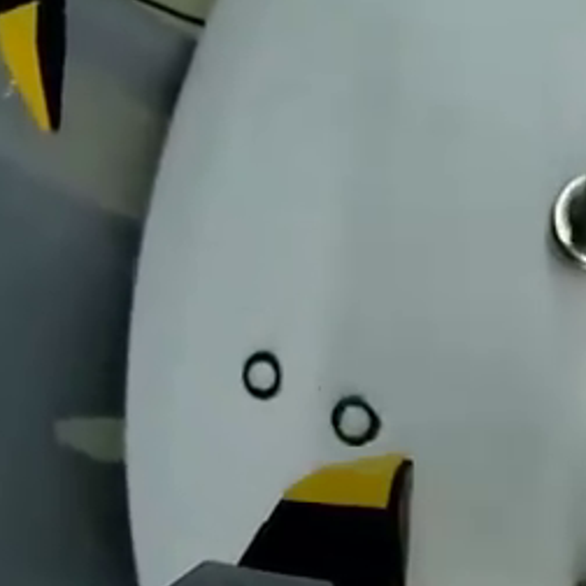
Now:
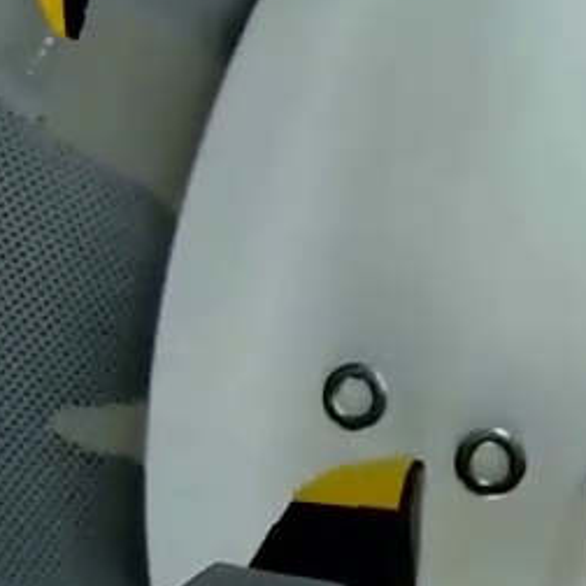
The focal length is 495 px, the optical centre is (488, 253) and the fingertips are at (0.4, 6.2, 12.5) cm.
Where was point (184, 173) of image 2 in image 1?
[142, 210]
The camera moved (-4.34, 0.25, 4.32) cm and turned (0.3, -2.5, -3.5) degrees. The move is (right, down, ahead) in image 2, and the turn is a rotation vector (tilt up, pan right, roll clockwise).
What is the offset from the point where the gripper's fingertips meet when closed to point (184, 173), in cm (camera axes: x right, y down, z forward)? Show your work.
Same point in image 1: (142, 210)
Lens distortion: large, but it mostly cancels out here
Corrected for the turn = (142, 210) rotated by (-0.3, 2.5, 3.5) degrees = (176, 194)
Parallax in y = 194 - 173 = 21 px
Pixels from centre = 194 - 253 = -59 px
Depth = (focal length · move down - pixels from centre · move ahead) / parallax = (495 · 0.25 - (-59) · 4.32) / 21 = (123.75 - (-254.88)) / 21 = 378.63 / 21 = 18.0 cm
Right of the camera ≈ -12.9 cm
Down from the camera ≈ -3.4 cm
Offset = (right, down, depth) - fingertips = (-12.9, -3.4, 18.0) - (0.4, 6.2, 12.5) = (-13.3, -9.6, 5.5) cm
Between the fingers? no
